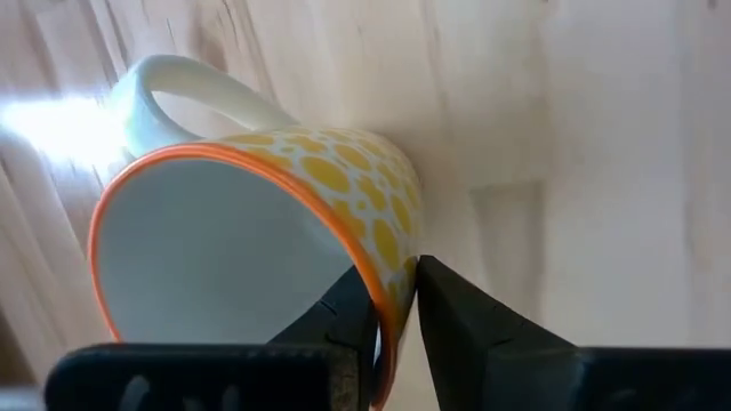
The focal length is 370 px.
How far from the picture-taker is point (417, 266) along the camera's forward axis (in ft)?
0.326

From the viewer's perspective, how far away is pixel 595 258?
0.164 meters

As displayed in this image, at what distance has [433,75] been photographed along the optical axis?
0.534ft

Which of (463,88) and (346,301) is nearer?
(346,301)

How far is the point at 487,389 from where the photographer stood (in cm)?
6.0

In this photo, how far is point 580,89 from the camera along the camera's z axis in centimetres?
14.8

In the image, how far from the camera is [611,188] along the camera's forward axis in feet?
0.507

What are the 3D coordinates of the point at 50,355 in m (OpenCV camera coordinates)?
(-0.270, 0.125, 0.312)

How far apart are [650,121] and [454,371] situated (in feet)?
0.443

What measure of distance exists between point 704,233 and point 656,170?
3.3 centimetres

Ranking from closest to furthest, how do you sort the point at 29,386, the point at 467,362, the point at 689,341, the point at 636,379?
the point at 636,379
the point at 467,362
the point at 689,341
the point at 29,386

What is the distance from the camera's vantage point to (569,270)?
0.169m

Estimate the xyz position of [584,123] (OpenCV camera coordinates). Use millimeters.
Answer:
(89, -35, 151)

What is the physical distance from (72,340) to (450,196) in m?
0.325

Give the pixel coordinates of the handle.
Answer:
(173, 96)

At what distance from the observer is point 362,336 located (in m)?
0.062

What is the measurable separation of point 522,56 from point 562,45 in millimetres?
15

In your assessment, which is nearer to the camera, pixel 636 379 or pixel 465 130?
pixel 636 379
